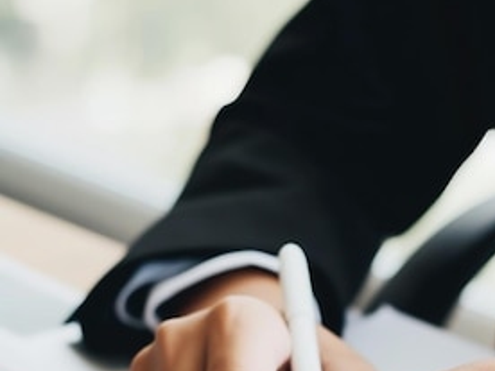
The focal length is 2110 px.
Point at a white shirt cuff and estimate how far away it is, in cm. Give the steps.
Position in the image: (182, 282)
Edges: (115, 307), (268, 253)
Apparent span = sqrt((268 - 115)^2 + (307 - 253)^2) = 162 px
Real span ≈ 8.1 cm
Distance from the camera = focal length * real span / apparent span = 2110 * 8.1 / 162 = 105.5 cm
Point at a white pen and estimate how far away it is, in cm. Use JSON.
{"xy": [298, 350], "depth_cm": 88.2}
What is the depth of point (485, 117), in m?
1.22
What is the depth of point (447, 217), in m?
1.31
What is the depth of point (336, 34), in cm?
121.1
